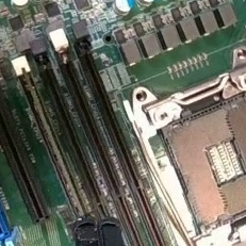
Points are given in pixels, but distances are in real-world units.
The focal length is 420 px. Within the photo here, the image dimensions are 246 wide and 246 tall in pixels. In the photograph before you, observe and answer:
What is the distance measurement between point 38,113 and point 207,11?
9.6 centimetres

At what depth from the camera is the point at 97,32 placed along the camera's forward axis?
20.6 centimetres

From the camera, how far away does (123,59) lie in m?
0.209

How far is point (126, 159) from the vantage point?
0.207 meters

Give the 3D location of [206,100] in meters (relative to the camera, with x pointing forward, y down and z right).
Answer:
(0.218, -0.011, 0.041)

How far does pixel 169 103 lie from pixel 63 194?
0.069 m

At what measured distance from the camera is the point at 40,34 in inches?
7.88

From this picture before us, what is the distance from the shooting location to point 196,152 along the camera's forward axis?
21.7 cm

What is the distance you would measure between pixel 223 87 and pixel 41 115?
0.091 metres

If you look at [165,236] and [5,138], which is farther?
[165,236]

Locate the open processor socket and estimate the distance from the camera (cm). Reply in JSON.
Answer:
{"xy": [224, 160], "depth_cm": 22.2}

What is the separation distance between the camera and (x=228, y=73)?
21.7 centimetres

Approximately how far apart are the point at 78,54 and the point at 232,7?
0.083 meters

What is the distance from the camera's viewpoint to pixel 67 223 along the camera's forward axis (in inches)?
8.14

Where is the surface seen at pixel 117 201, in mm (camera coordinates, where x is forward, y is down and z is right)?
(207, 38, -3)

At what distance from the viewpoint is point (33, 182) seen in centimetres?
19.5

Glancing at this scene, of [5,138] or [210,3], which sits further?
[210,3]
